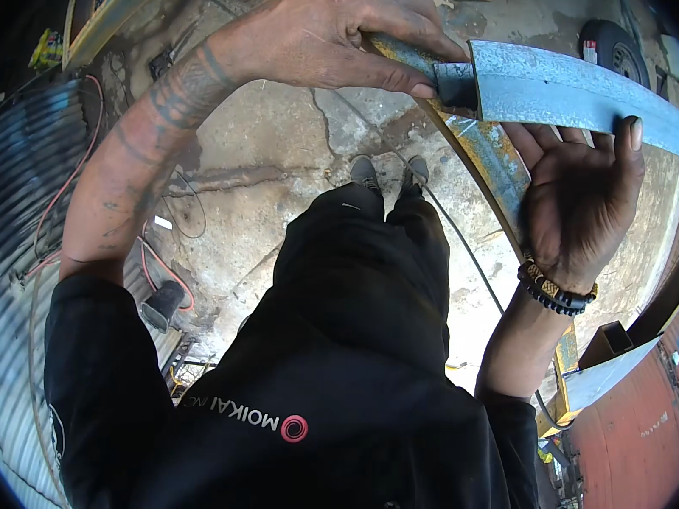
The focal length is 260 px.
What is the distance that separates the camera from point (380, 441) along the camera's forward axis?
0.150m

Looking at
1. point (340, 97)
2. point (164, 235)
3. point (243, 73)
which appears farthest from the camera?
point (164, 235)

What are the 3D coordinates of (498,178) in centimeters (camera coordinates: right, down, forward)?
(11.8, -5.8, 16.4)

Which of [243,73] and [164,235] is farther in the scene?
[164,235]

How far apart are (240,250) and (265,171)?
1.606 ft

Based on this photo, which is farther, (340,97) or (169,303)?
(169,303)

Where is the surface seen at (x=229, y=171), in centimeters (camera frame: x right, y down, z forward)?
(-54.0, -40.9, 115.5)

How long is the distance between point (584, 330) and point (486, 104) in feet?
8.004

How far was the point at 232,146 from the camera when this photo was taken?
107.8cm

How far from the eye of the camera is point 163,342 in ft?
5.223

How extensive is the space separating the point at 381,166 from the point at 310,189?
337mm

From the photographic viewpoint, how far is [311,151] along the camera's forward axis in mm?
1070

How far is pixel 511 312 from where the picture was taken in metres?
0.215

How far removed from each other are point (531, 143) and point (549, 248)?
0.259 feet

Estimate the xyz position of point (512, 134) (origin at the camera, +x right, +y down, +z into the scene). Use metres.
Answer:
(0.124, -0.089, 0.143)

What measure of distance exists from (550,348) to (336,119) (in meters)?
1.030

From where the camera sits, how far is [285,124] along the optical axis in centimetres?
100.2

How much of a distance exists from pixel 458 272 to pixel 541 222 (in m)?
1.289

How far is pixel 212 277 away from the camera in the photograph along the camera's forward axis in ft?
4.951

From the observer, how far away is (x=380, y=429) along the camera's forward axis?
156mm

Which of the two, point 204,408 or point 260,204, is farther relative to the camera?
point 260,204

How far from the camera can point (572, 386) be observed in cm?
28.3

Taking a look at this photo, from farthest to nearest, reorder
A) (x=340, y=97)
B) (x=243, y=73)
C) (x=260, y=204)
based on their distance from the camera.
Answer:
1. (x=260, y=204)
2. (x=340, y=97)
3. (x=243, y=73)
